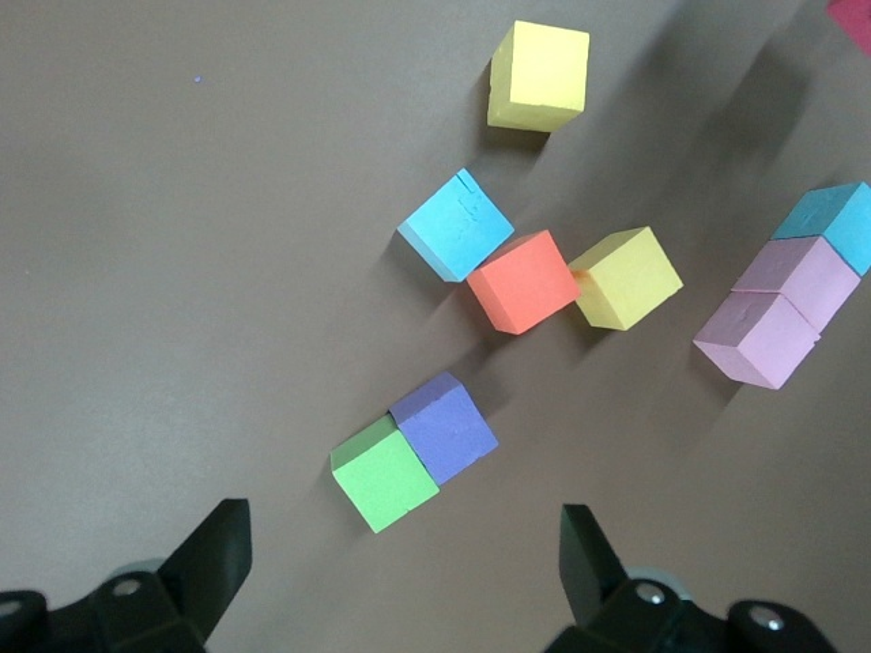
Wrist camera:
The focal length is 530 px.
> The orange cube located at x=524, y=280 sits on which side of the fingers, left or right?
Right.
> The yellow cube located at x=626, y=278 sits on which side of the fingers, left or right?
Right.
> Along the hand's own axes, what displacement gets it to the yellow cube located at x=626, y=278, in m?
Right by 0.160 metres, up by 0.083 metres, forward by 0.268 metres.
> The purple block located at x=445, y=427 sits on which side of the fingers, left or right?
Right.
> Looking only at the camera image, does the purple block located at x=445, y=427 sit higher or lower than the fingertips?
Higher.
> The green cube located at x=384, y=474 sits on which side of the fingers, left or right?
Left.
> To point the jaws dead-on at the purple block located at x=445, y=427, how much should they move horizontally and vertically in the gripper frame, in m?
Right by 0.015 metres, down by 0.032 metres.
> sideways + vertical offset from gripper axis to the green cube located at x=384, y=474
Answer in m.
Left by 0.032 metres, down by 0.065 metres.
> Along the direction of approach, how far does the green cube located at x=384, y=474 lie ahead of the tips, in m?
0.230 metres.
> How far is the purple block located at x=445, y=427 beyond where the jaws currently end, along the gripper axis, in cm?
23.8 centimetres.
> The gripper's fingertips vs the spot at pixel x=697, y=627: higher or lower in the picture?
Higher.
